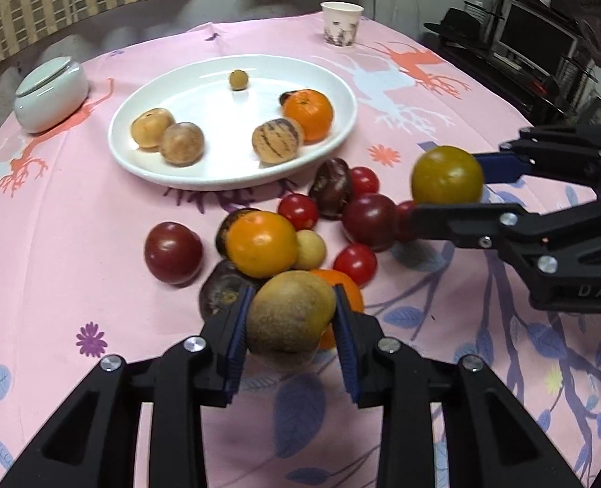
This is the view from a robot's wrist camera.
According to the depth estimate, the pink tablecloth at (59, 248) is 7.0 in from the camera.
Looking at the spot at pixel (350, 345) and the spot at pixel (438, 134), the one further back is the spot at pixel (438, 134).
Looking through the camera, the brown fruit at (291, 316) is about 3.6 in away.
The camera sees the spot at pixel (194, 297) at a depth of 6.9 in.
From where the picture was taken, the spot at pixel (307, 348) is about 3.6 in away.
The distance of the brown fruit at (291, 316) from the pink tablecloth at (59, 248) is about 8.7 in.
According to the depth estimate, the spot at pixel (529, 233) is 3.0 in from the camera.
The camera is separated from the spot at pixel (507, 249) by 3.5 in.
